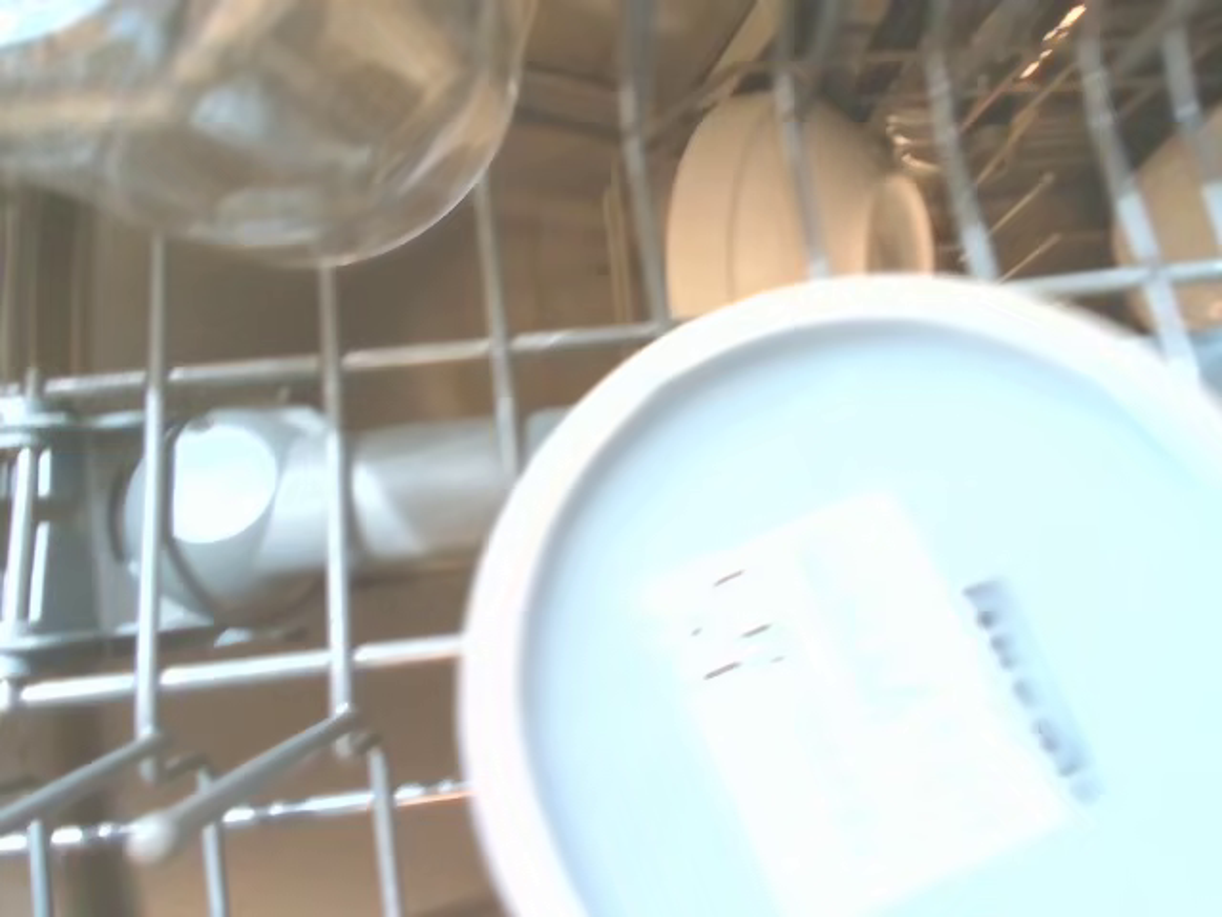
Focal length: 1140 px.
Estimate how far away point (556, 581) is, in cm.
9.6
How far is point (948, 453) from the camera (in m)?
0.101
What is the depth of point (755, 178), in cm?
46.1
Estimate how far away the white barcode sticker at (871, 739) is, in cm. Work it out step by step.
Actual span ≈ 3.2 cm
Edges: (775, 533), (937, 881)
Apparent span = sqrt((937 - 775)^2 + (881 - 533)^2) = 384 px
Depth = focal length * actual span / apparent span = 1140 * 3.2 / 384 = 9.5 cm
